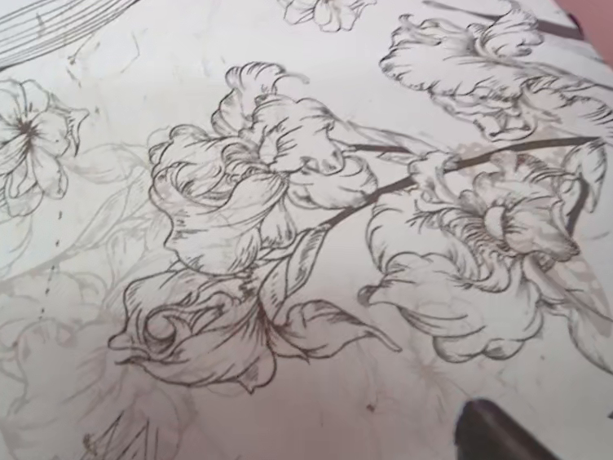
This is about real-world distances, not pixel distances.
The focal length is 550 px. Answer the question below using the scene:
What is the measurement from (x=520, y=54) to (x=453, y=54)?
1.45 inches

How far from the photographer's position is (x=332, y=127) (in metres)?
0.24

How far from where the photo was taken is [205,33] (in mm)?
252

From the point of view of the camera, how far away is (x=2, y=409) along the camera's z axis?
155mm

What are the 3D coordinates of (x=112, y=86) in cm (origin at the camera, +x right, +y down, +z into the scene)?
(-8.4, -5.7, 22.2)

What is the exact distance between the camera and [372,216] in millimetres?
227

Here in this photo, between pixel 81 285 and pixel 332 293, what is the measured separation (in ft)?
0.28

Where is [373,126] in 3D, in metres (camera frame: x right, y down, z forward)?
(0.028, -0.043, 0.250)

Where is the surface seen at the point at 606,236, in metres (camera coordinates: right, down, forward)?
(0.115, -0.001, 0.253)

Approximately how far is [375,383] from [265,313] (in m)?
0.04

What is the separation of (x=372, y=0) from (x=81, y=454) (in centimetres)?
24.5

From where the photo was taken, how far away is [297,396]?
7.26 inches

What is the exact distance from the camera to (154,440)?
16.5 cm

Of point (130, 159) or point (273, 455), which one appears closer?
point (273, 455)

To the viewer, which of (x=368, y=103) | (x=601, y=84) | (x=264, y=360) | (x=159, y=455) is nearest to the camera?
(x=159, y=455)

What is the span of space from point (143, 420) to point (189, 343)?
26 millimetres

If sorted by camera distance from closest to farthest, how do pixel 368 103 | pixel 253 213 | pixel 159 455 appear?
pixel 159 455, pixel 253 213, pixel 368 103

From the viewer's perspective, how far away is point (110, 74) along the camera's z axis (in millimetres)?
225

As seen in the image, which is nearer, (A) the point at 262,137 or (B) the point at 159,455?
(B) the point at 159,455

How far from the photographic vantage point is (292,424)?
0.591 ft

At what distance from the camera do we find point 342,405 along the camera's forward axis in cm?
18.7

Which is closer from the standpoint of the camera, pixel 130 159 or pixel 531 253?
pixel 130 159

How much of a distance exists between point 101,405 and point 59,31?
0.514 feet
